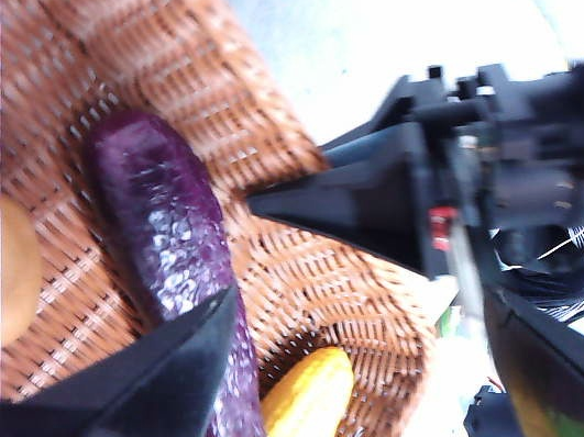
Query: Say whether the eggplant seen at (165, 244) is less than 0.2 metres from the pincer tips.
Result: yes
